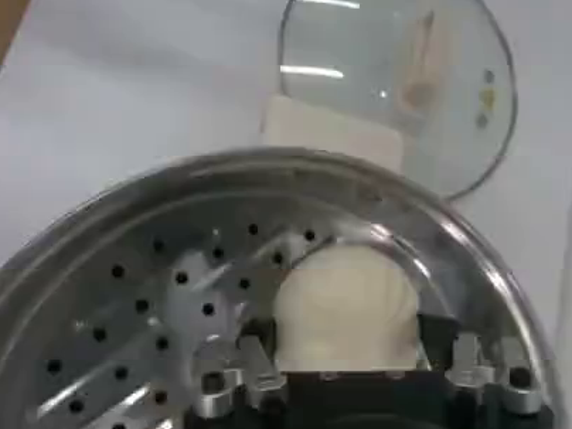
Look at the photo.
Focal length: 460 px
I'd like the distance from the camera to point (x=303, y=206).
[a] 40.0 cm
[b] 28.1 cm
[b] 28.1 cm

The baozi at (x=347, y=306) or point (x=550, y=58), farther from camera?
[a] point (x=550, y=58)
[b] the baozi at (x=347, y=306)
[a] point (x=550, y=58)

How far into the scene is point (x=544, y=152), counting from the camera?
[a] 51.6 cm
[b] 74.5 cm
[a] 51.6 cm

Need the camera-distance difference: point (x=16, y=81) minus point (x=207, y=189).
[a] 7.7 cm
[b] 13.6 cm
[b] 13.6 cm

Give me the range from the camera to point (x=200, y=106).
[a] 138.3 cm
[b] 42.9 cm
[c] 77.0 cm
[d] 23.9 cm
[b] 42.9 cm

How far is point (x=405, y=166) from me, looking through this camera?
[a] 23.8 cm
[b] 47.0 cm
[b] 47.0 cm

Find the distance between point (x=550, y=58) and the baozi at (x=347, y=306).
[a] 327.1 cm
[b] 51.8 cm
[c] 95.7 cm
[d] 176.9 cm
[b] 51.8 cm

